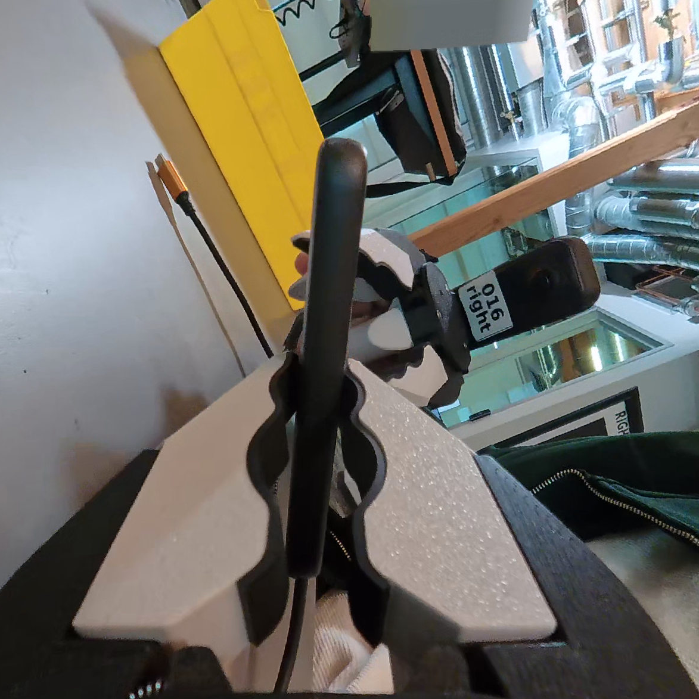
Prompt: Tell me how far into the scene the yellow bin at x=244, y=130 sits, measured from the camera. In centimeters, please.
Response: I'd estimate 46.5 centimeters.

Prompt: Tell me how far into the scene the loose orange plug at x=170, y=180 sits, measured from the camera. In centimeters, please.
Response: I'd estimate 30.1 centimeters.

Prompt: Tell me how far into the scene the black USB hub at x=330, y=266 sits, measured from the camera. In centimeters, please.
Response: I'd estimate 11.1 centimeters.

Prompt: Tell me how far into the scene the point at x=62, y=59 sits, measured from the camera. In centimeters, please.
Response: I'd estimate 24.6 centimeters.

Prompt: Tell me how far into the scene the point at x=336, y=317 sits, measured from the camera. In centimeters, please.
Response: I'd estimate 11.5 centimeters.

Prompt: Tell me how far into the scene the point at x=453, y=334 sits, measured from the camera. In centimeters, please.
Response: I'd estimate 30.7 centimeters.

